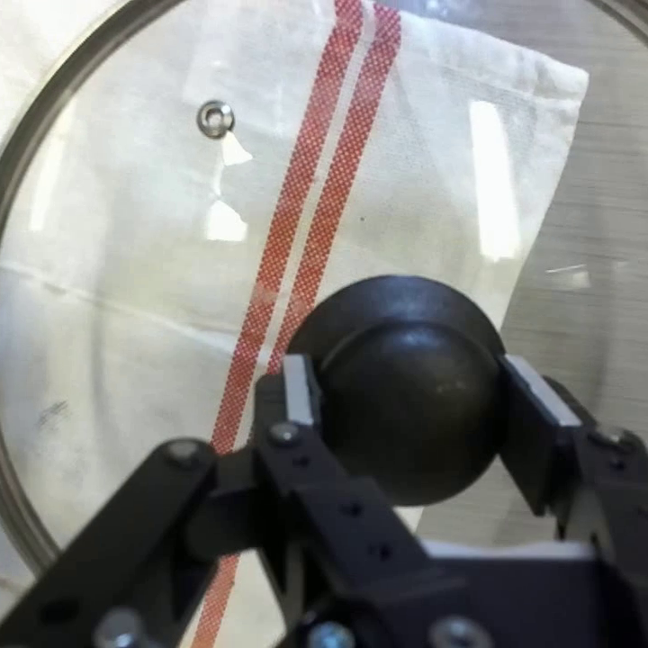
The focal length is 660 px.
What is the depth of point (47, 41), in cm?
24.6
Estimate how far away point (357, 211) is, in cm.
25.4
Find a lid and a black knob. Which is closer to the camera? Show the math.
Lid: at (267, 151), depth ≈ 25.0 cm
Black knob: at (400, 340), depth ≈ 15.4 cm
Comparison: 15.4 < 25.0
Closer to the camera: black knob
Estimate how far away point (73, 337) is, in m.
0.278
